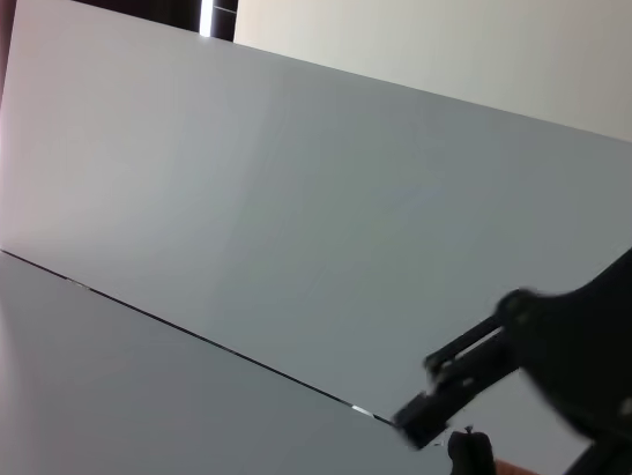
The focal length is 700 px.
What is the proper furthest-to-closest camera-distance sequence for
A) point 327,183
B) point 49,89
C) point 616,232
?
point 49,89
point 327,183
point 616,232

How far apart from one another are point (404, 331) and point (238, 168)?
27.4 centimetres

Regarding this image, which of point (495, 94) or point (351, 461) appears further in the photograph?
point (495, 94)

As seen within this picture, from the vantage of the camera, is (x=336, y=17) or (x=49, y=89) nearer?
(x=49, y=89)

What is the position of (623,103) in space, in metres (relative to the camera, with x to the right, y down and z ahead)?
(0.758, -0.332, 1.793)

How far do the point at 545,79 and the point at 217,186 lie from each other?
1271 mm

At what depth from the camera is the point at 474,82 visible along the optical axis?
1.931m

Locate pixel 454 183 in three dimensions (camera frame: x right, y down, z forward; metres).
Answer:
(0.145, -0.057, 0.744)

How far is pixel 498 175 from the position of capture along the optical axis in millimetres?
725

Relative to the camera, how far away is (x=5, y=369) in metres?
0.771

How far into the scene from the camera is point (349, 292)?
81.6 centimetres

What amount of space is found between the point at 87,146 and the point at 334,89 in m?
0.357

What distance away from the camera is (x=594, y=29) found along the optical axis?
1.783 metres

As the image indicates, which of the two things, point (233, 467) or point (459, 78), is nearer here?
point (233, 467)

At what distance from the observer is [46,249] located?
989 mm

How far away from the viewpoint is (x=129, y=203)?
0.915m

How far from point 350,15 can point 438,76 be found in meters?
0.313

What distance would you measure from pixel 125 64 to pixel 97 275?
0.289 meters

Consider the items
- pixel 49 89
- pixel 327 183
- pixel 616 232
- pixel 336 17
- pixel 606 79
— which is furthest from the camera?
pixel 336 17

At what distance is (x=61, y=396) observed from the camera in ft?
2.457

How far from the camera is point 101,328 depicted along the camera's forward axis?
2.910 ft

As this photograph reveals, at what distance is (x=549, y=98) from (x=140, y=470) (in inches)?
60.27

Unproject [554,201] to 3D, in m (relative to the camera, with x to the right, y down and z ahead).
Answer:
(0.235, -0.035, 0.710)
